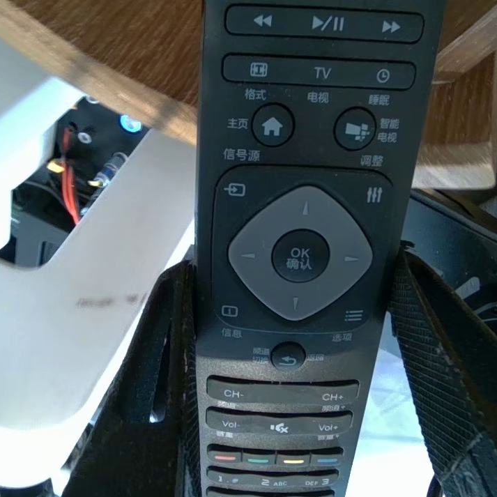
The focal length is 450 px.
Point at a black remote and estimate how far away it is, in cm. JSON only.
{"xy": [318, 72], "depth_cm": 9.0}
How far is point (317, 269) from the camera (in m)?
0.10
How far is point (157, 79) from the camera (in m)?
0.18
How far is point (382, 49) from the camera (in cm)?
8.8
